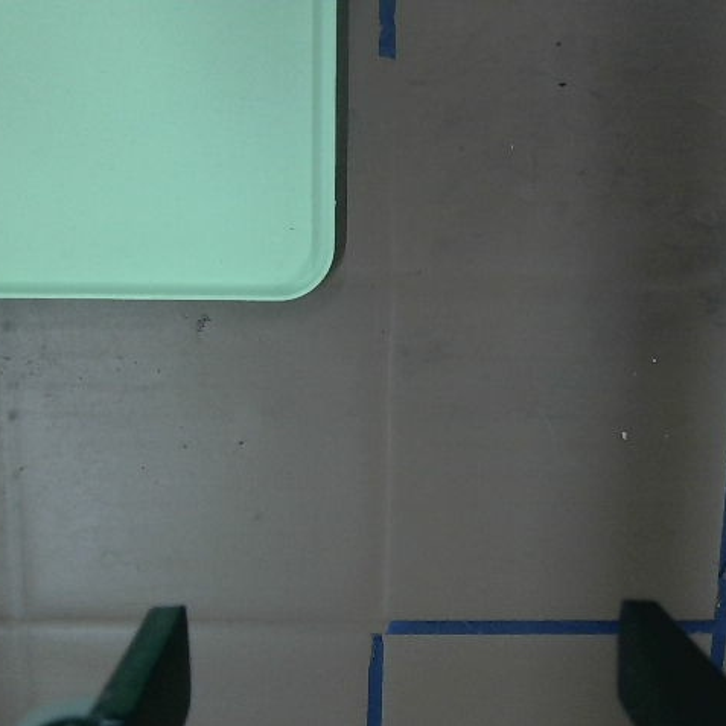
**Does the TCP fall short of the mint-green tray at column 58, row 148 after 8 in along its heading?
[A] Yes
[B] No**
[A]

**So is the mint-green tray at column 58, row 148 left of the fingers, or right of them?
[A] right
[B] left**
[B]

